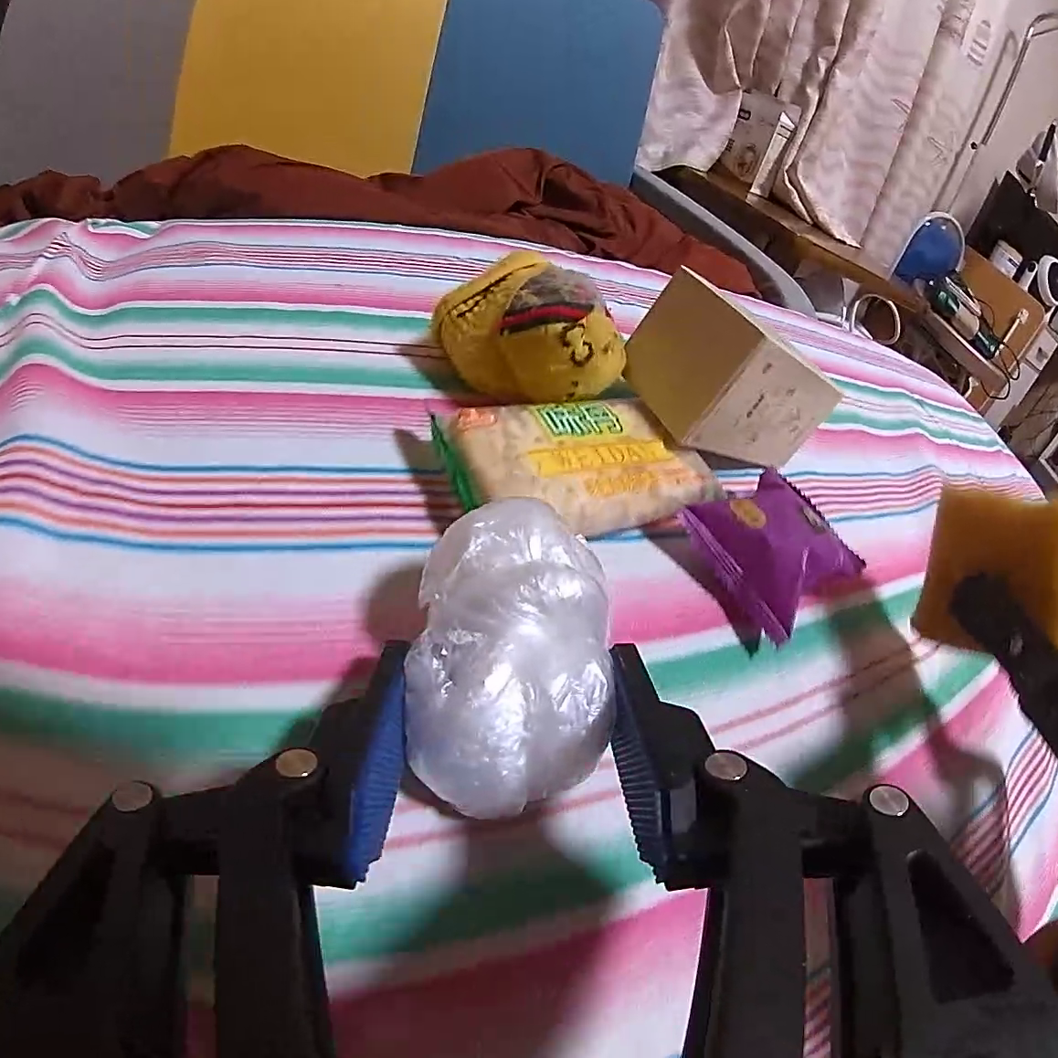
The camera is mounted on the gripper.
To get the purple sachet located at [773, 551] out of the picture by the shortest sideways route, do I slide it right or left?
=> right
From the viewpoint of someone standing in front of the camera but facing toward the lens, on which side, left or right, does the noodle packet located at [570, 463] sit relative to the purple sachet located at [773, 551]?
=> right
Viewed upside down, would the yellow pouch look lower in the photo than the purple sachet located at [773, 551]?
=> yes
